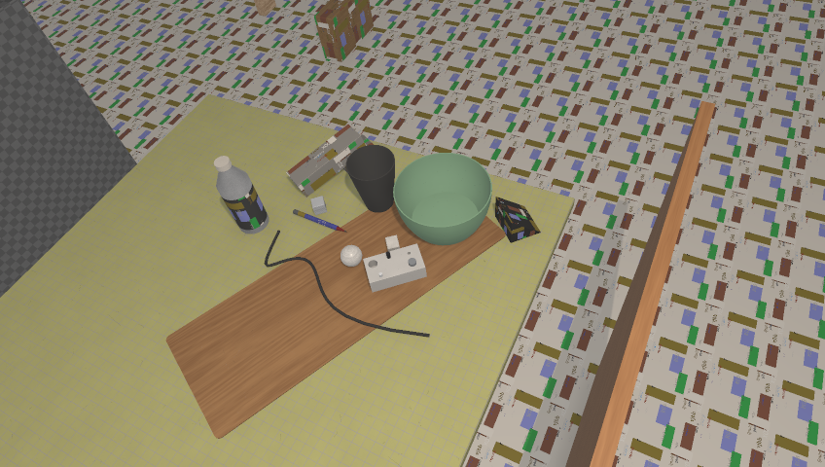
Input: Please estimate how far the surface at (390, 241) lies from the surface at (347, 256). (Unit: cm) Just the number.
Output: 9.0
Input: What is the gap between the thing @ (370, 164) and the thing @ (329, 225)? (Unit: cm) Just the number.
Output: 7.0
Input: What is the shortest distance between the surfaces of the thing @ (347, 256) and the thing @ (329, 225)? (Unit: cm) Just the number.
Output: 5.5
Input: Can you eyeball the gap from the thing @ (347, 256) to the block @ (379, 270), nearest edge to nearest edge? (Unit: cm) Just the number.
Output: 1.0
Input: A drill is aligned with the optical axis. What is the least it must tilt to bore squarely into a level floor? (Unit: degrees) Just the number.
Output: 37
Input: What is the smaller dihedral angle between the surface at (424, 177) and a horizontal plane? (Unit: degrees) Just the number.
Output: 74
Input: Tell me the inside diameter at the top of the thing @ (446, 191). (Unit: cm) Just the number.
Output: 18.7
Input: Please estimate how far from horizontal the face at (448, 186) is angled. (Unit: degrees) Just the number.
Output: 64
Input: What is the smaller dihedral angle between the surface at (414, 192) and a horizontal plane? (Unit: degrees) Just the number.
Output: 68
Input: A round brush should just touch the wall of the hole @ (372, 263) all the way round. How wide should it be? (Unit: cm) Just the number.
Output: 1.8
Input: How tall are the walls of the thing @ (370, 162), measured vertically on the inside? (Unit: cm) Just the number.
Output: 11.8
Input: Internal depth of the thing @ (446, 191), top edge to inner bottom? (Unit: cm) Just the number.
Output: 9.1
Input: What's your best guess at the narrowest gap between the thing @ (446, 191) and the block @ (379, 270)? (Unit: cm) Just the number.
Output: 1.5
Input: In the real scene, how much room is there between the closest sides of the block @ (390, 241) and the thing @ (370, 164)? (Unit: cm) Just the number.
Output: 8.1
